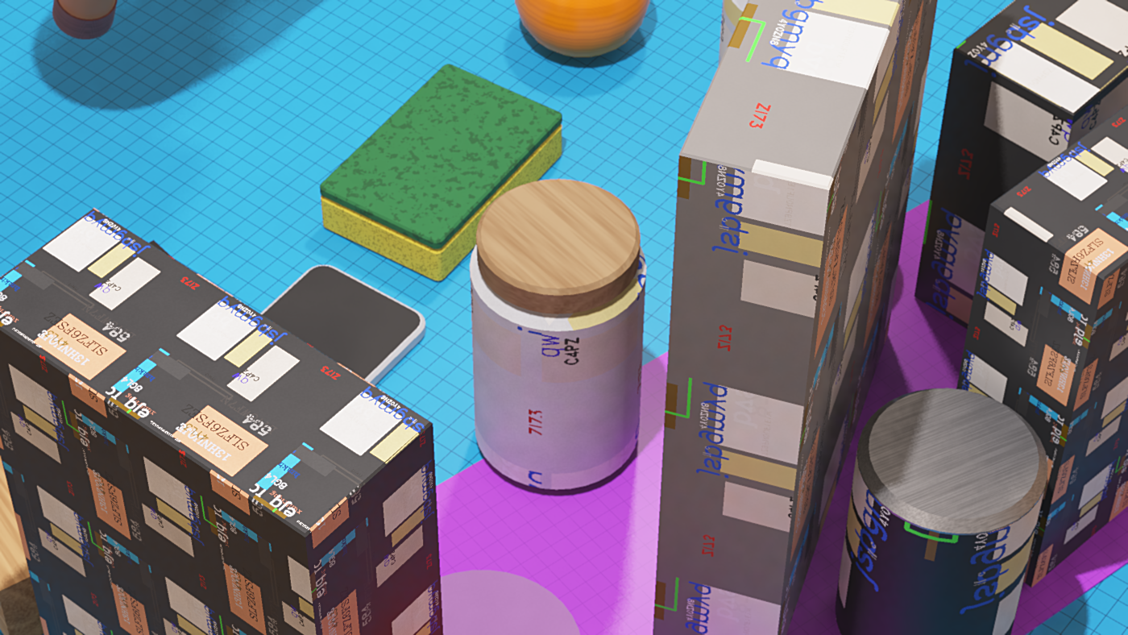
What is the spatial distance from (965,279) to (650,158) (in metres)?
0.184

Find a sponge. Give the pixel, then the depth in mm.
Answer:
[439,169], 1196 mm

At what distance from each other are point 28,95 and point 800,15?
52.9 centimetres

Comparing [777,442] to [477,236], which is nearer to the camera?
[777,442]

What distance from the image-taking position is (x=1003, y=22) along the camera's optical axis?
1075mm

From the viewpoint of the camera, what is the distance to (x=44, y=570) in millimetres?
953

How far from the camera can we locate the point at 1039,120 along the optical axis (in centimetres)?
105.1

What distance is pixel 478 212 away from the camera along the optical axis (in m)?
1.186

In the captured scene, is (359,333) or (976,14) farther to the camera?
(976,14)

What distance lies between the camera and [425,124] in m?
1.218

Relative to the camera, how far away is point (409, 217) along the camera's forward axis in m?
1.173

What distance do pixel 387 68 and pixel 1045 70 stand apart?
37.8 cm

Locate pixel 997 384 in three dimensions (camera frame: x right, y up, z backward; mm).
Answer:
(175, -27, -1003)

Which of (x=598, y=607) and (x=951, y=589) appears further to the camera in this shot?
(x=598, y=607)

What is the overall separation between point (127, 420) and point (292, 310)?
1.110 ft

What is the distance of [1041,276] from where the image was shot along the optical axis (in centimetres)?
94.8

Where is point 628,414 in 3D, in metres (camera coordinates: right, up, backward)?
(0.028, -0.042, -1.076)

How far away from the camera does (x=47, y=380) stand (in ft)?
2.777
